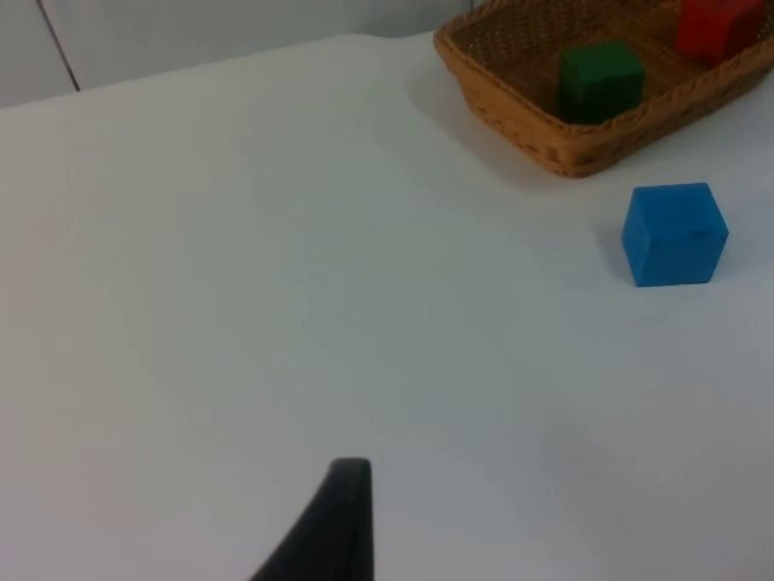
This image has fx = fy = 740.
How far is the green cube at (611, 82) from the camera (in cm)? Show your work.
Actual size ≈ 6.5 cm
Endpoints: (559, 82), (643, 82)
Size in the image = 643 − 559 = 84 px
Distance from the camera = focal length × actual size / size in the image = 740 × 6.5 / 84 = 57.3 cm
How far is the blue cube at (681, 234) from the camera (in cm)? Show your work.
Actual size ≈ 7.0 cm
Endpoints: (622, 238), (727, 231)
Size in the image = √((727 − 622)² + (238 − 231)²) = 105 px
Distance from the camera = focal length × actual size / size in the image = 740 × 7.0 / 105 = 49.3 cm
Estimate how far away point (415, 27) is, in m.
0.763
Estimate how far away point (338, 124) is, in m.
0.656
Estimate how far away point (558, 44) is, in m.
0.687
